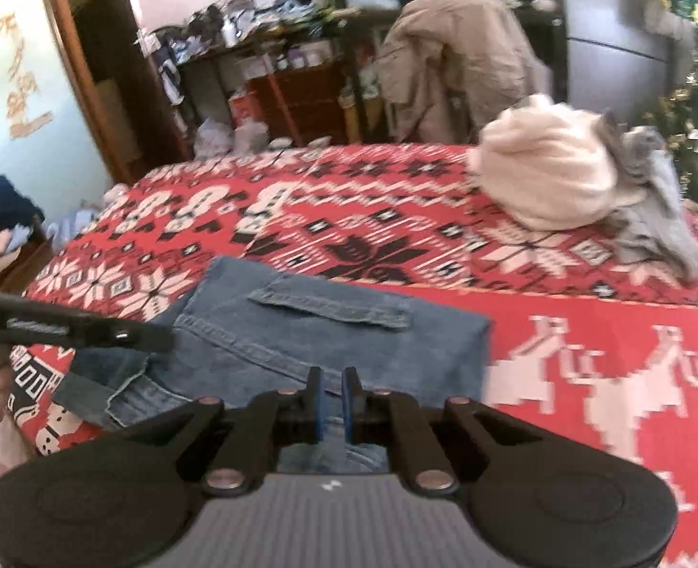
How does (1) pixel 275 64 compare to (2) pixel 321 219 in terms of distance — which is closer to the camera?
(2) pixel 321 219

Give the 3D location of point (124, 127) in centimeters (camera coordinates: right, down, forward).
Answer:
(-182.4, -130.6, 229.9)

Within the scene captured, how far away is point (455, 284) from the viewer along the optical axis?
11.13 inches

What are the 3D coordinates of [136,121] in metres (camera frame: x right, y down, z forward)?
(-1.629, -1.273, 2.192)

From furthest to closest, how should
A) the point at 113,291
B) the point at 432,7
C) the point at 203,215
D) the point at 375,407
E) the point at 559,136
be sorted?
1. the point at 432,7
2. the point at 203,215
3. the point at 113,291
4. the point at 559,136
5. the point at 375,407

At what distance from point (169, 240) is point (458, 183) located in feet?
1.225

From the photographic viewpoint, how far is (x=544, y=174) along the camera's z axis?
11.34 inches

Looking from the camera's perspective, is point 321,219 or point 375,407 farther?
point 321,219

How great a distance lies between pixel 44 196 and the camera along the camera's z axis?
1.223 meters

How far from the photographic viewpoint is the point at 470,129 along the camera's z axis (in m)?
1.098

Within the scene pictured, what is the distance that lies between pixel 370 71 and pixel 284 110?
1.599ft

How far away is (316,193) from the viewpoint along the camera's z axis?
0.442m

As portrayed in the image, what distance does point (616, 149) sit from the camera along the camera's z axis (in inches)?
10.67

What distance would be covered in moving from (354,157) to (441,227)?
0.764 feet

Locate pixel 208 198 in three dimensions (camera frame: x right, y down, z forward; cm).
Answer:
(-21.0, -13.0, 49.8)

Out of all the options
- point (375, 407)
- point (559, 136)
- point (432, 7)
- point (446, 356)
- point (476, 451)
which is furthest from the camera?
point (432, 7)

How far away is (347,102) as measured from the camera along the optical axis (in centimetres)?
162.5

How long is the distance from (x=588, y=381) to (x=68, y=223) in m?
1.762

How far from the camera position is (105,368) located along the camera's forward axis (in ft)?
0.771

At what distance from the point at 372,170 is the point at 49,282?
0.525m

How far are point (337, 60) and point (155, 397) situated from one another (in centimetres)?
183.1

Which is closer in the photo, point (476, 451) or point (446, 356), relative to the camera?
point (476, 451)

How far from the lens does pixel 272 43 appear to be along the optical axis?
1.543 meters
